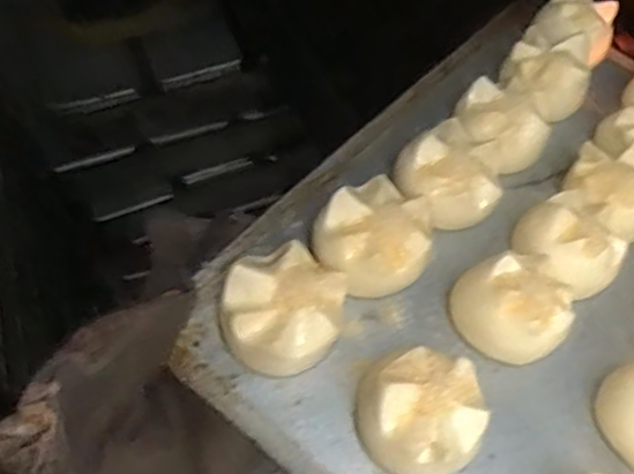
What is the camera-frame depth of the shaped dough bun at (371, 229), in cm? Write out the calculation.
Edges: (377, 175), (377, 298)
Actual size across the view ≈ 7.1 cm
Apparent size = 298 − 175 = 123 px
Focal length ≈ 690 px
Depth = focal length × actual size ÷ apparent size = 690 × 7.1 ÷ 123 = 39.8 cm
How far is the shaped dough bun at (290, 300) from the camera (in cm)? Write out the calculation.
Edges: (289, 240), (288, 377)
Actual size across the view ≈ 7.3 cm
Apparent size = √((289 − 288)² + (377 − 240)²) = 137 px
Depth = focal length × actual size ÷ apparent size = 690 × 7.3 ÷ 137 = 36.8 cm
